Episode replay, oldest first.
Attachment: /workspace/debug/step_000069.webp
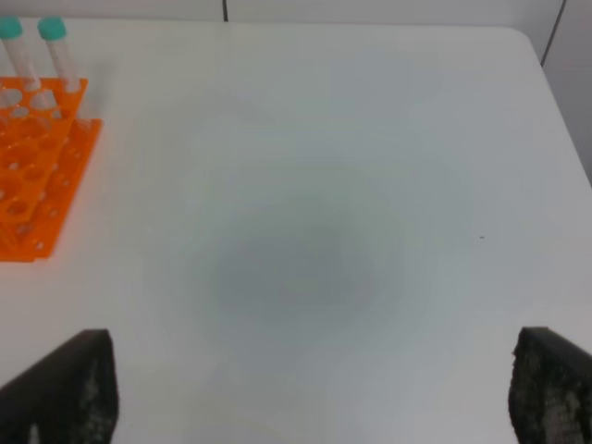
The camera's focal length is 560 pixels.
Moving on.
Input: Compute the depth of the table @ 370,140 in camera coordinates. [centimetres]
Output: 52.1 centimetres
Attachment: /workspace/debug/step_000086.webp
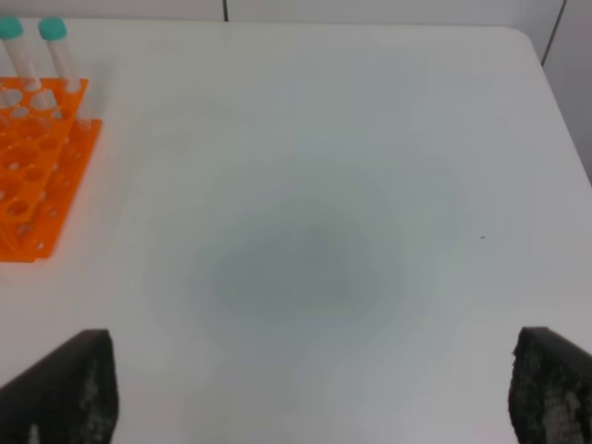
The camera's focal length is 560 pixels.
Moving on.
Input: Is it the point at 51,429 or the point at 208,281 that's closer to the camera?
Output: the point at 51,429
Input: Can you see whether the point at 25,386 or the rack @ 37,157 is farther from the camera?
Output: the rack @ 37,157
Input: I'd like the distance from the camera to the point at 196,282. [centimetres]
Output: 40.8 centimetres
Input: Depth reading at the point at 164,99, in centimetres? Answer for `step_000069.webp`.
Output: 55.6 centimetres
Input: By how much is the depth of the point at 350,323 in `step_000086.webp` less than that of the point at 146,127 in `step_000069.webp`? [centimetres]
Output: 14.2 centimetres
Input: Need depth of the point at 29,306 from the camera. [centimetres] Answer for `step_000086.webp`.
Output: 39.2 centimetres
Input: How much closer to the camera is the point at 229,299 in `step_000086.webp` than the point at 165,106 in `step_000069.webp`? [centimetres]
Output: 15.0 centimetres
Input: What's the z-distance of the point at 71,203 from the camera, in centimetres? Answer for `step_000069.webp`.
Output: 45.5 centimetres
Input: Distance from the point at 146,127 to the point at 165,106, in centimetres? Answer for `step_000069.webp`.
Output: 3.4 centimetres
